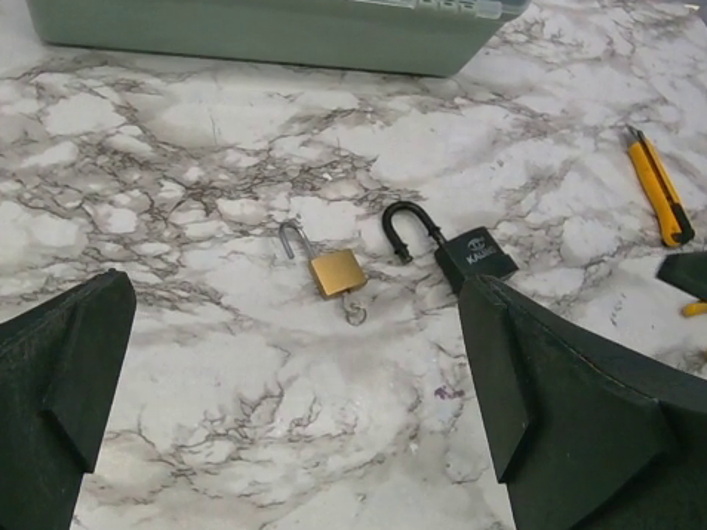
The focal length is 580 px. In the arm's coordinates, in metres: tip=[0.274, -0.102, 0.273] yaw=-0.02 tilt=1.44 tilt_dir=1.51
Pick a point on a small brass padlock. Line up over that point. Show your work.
Small brass padlock: at (338, 274)
Spot straight below the gripper: (187, 459)
Gap right in the picture ≈ 0.095 m
Gap up in the picture ≈ 0.135 m
Picture right, in the arm's axes = (cos(yaw), sin(yaw)) = (cos(-0.02), sin(-0.02)) = (1.000, -0.020)
Picture up, in the arm's axes = (-sin(yaw), cos(yaw)) = (0.020, 1.000)
Move = gap right · picture right + gap up · picture up = 0.095 · (1.000, -0.020) + 0.135 · (0.020, 1.000) = (0.098, 0.133) m
Goal = tip + move = (0.274, -0.102) + (0.098, 0.133) = (0.372, 0.031) m
Length of the move = √(0.098² + 0.133²) = 0.165 m
Lined up before the move (within 0.02 m)? 0.165 ≥ 0.02, so no
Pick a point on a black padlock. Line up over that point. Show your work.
Black padlock: at (473, 253)
Spot straight below the gripper: (187, 459)
Gap right in the picture ≈ 0.206 m
Gap up in the picture ≈ 0.162 m
Picture right, in the arm's axes = (cos(yaw), sin(yaw)) = (cos(-0.02), sin(-0.02)) = (1.000, -0.020)
Picture up, in the arm's axes = (-sin(yaw), cos(yaw)) = (0.020, 1.000)
Move = gap right · picture right + gap up · picture up = 0.206 · (1.000, -0.020) + 0.162 · (0.020, 1.000) = (0.209, 0.158) m
Goal = tip + move = (0.274, -0.102) + (0.209, 0.158) = (0.483, 0.056) m
Length of the move = √(0.209² + 0.158²) = 0.262 m
Lined up before the move (within 0.02 m)? 0.262 ≥ 0.02, so no
